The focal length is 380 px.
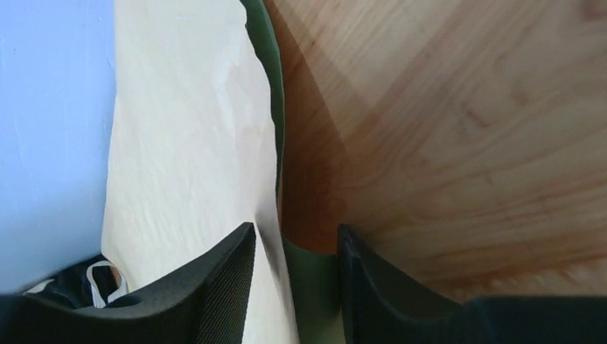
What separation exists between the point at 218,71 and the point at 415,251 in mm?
122

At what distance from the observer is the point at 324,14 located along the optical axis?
134 millimetres

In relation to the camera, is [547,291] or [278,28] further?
[278,28]

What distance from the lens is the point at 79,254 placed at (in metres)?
0.628

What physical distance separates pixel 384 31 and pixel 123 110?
258 millimetres

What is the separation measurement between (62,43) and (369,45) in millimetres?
227

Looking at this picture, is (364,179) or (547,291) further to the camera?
(364,179)

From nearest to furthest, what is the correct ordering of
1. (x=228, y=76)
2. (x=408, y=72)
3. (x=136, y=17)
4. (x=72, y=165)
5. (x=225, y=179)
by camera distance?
(x=408, y=72)
(x=228, y=76)
(x=225, y=179)
(x=136, y=17)
(x=72, y=165)

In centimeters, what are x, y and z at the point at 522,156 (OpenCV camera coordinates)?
(5.4, -0.4, 9.2)

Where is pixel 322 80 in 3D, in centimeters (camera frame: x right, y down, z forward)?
(0.7, -3.4, 14.2)

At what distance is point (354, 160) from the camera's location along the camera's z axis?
138 millimetres

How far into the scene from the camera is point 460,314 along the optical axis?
0.037 metres

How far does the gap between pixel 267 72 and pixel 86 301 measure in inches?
24.43

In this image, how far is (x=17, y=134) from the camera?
0.310m

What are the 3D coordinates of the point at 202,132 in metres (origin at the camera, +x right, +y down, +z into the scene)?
(-0.057, -0.022, 0.213)

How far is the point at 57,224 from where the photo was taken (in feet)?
1.605

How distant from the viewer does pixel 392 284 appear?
0.275 ft

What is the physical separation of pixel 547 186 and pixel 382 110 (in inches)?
2.10

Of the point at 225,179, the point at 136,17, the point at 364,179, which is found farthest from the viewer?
the point at 136,17

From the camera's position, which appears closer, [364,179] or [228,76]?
[364,179]

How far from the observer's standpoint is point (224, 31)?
168 millimetres

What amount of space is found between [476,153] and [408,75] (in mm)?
30

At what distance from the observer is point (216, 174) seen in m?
0.216
